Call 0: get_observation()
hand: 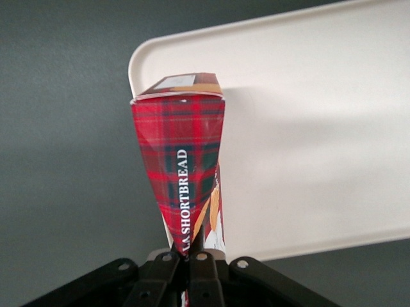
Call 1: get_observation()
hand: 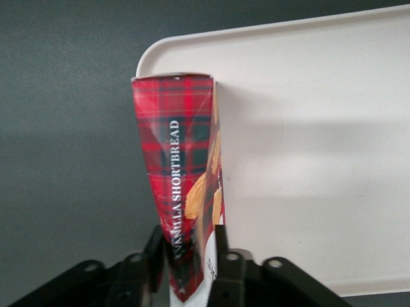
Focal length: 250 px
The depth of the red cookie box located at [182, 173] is 12.0 centimeters.
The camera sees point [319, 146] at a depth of 23.0 centimeters.
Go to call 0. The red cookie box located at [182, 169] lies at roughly 11.6 centimeters from the camera.
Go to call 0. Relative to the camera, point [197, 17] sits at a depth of 25.0 centimeters.
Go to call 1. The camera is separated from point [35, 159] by 24.0 centimeters.
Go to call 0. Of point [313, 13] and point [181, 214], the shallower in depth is point [181, 214].
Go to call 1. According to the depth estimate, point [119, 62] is 21.8 centimeters from the camera.
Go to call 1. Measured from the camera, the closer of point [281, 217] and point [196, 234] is point [196, 234].
